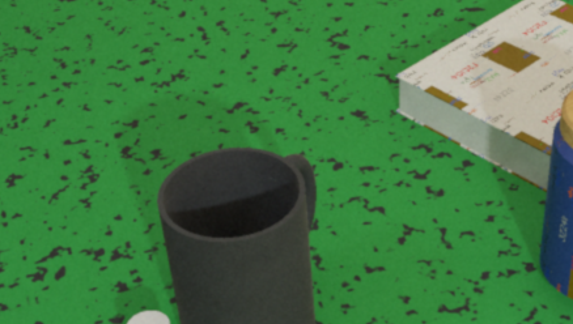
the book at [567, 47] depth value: 788 millimetres
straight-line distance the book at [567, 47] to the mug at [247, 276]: 359 millimetres
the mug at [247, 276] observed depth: 550 millimetres
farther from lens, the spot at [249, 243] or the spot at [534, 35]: The spot at [534, 35]
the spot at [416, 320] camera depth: 625 millimetres
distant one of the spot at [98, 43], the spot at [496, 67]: The spot at [98, 43]
